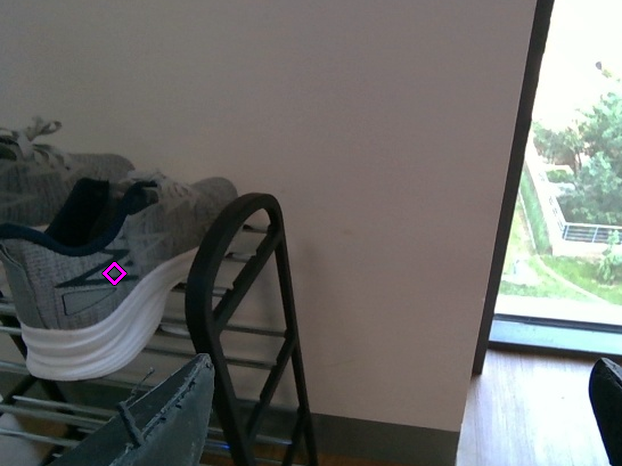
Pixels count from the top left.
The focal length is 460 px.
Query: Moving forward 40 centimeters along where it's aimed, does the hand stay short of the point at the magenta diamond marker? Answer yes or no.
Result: No.
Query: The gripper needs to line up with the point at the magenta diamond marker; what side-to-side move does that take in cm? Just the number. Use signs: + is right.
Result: -18.4
